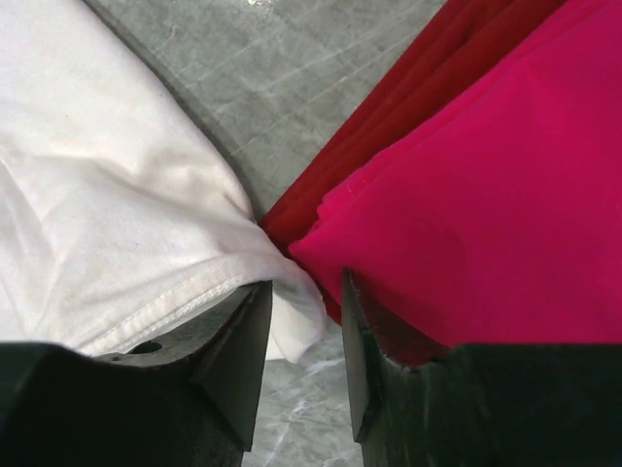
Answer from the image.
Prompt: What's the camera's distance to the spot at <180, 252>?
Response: 14.3 centimeters

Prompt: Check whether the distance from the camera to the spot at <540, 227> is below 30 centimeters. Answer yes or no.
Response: Yes

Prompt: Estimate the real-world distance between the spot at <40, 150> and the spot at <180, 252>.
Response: 8.7 centimeters

